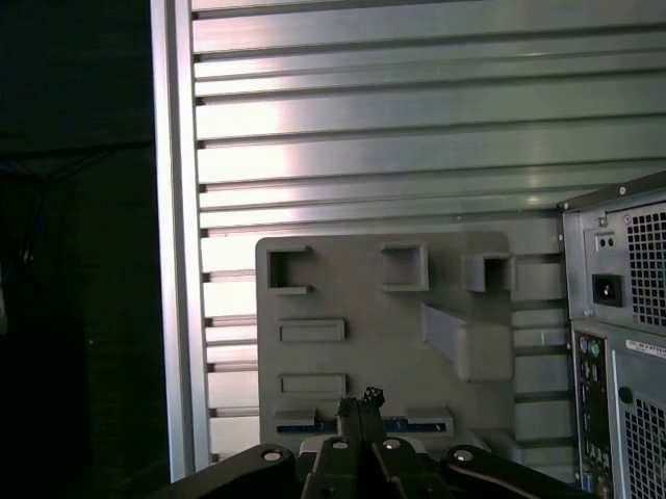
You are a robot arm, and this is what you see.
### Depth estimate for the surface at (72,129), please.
Approximately 1.219 metres.

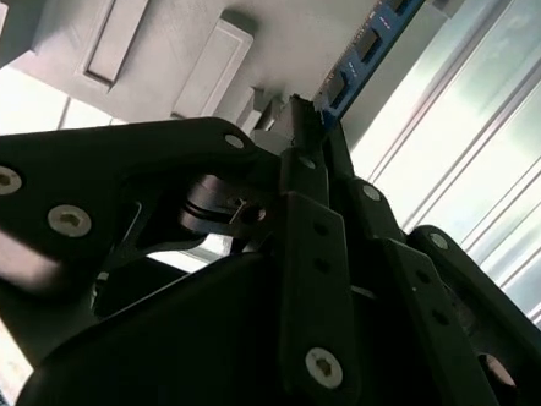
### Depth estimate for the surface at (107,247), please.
Approximately 0.075 metres.

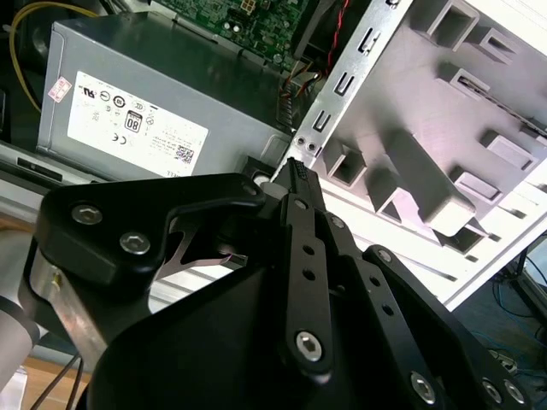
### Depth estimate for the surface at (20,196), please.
Approximately 0.216 metres.

